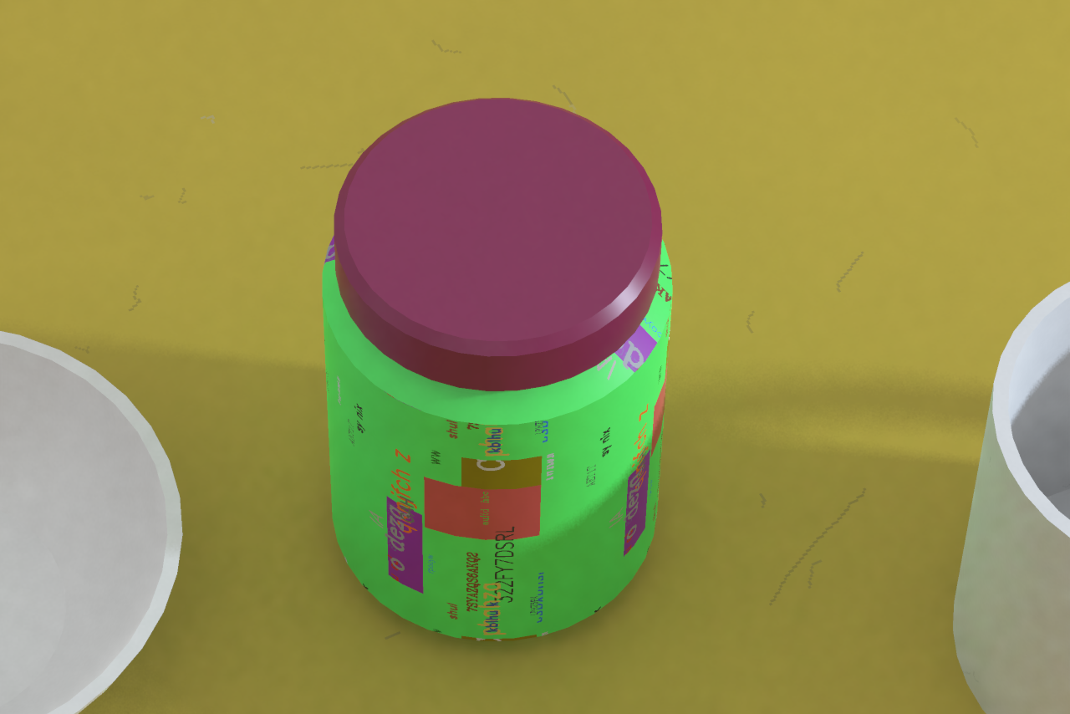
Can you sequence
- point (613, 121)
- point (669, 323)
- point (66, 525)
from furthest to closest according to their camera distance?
1. point (613, 121)
2. point (66, 525)
3. point (669, 323)

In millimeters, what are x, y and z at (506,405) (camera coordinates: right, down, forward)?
(-5, 9, 761)

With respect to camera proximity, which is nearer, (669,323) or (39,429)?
(669,323)

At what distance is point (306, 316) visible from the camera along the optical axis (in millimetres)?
878

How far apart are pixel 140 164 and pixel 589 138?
159 millimetres

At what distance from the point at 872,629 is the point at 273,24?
207 millimetres

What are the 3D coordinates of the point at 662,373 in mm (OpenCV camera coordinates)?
(25, 3, 789)

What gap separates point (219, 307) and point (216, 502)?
5.1cm

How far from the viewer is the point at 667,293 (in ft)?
2.557

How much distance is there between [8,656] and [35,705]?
1.6 centimetres

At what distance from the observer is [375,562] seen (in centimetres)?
81.7

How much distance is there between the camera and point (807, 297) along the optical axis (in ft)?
2.897

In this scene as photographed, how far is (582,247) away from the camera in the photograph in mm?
762

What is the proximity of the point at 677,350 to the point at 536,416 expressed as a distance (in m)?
0.117

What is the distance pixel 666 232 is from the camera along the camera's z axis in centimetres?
89.3

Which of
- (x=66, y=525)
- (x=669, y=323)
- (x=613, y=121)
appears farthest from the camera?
(x=613, y=121)

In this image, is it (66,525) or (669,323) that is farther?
(66,525)

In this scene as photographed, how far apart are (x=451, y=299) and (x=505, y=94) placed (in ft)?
0.555

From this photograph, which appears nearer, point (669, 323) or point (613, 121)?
point (669, 323)

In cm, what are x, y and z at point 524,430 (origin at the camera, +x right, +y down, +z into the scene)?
(-0.2, 1.4, 76.4)

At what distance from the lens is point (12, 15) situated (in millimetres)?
927

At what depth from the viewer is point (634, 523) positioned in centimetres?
81.5

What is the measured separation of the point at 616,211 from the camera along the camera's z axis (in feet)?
2.515
